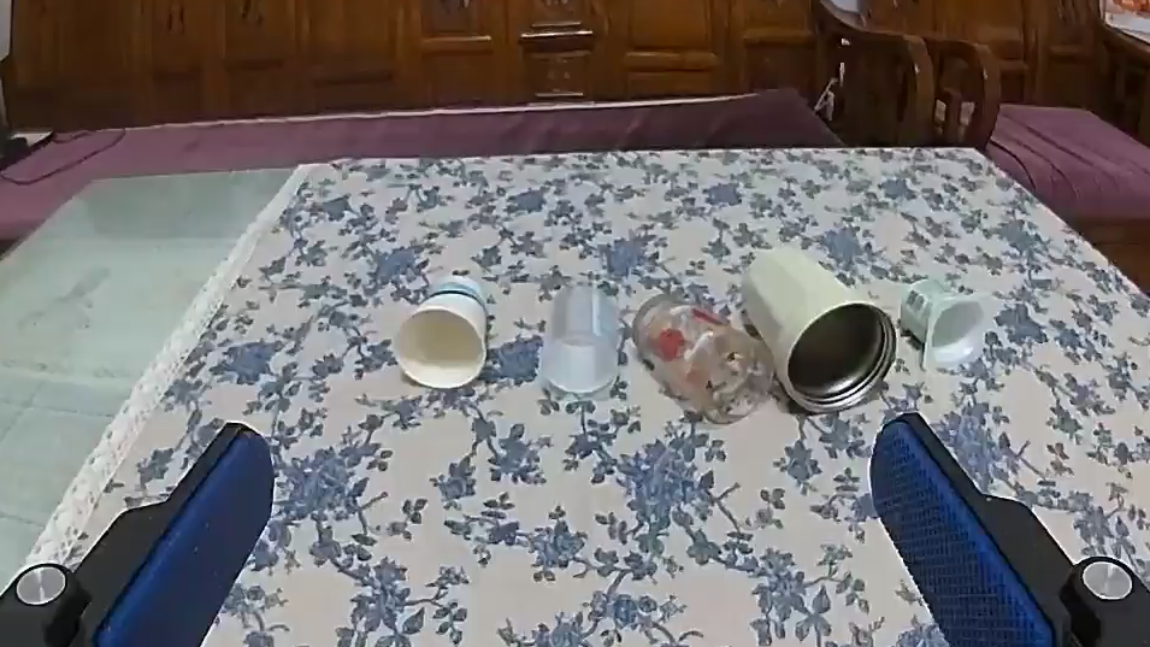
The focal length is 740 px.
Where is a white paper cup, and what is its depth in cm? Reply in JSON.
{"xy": [444, 335], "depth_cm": 54.7}
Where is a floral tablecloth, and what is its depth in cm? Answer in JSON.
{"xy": [575, 604], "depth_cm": 37.5}
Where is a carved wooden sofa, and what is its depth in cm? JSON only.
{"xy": [454, 1], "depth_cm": 156.9}
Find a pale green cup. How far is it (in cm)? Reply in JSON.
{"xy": [944, 321], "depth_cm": 53.9}
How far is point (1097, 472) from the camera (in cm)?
41.4
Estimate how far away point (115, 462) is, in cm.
45.9
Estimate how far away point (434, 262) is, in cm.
73.6
